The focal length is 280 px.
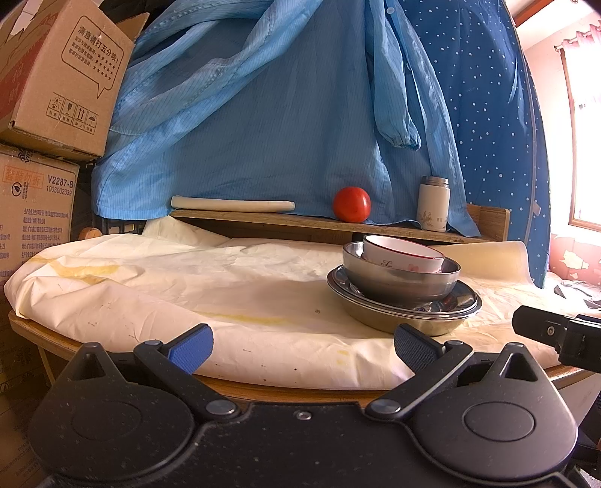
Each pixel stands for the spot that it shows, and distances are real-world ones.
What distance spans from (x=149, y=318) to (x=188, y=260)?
22.0 centimetres

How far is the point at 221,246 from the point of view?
0.500 m

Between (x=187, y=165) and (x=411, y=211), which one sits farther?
(x=411, y=211)

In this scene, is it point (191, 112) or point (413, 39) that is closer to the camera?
point (191, 112)

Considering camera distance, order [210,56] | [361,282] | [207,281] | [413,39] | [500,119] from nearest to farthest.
[361,282] → [207,281] → [210,56] → [413,39] → [500,119]

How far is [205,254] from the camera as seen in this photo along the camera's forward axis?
41.0cm

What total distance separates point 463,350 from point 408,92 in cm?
57.2

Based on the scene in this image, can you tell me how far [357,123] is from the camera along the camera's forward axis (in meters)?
0.481

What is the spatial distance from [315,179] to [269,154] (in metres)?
0.105

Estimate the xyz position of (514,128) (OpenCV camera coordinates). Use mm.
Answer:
(522, -317, 489)

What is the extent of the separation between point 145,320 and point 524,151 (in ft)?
2.627

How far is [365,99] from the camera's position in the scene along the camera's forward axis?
46.1 centimetres

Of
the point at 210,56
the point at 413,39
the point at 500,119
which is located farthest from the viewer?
the point at 500,119

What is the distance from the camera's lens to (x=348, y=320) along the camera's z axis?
251mm

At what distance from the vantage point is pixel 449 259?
27.5 cm

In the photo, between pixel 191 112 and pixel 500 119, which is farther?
pixel 500 119

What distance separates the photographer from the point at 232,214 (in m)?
0.490

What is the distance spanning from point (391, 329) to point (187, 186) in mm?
445

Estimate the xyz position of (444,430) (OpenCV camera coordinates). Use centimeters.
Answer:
(3.1, 3.8, 4.7)

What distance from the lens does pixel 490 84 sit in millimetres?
473

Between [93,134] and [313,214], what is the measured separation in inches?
16.01

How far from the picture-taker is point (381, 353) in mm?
173

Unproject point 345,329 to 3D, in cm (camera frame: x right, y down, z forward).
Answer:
(3.6, 6.1, 23.2)
